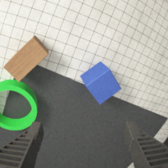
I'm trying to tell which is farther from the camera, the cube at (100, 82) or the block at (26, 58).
cube
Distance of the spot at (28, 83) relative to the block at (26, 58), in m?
0.063
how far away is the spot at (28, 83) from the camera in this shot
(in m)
0.254
